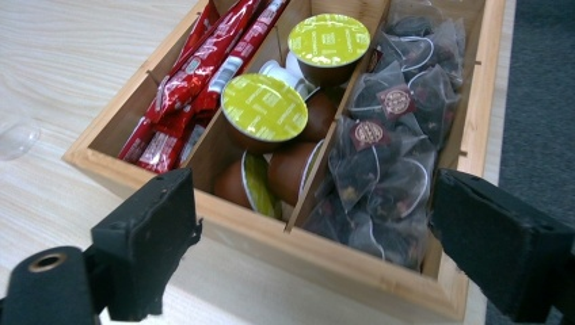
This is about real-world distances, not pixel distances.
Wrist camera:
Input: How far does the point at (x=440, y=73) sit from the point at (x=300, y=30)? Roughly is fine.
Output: roughly 0.09 m
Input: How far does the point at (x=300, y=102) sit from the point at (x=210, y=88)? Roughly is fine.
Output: roughly 0.06 m
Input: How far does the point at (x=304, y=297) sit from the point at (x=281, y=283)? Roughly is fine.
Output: roughly 0.02 m
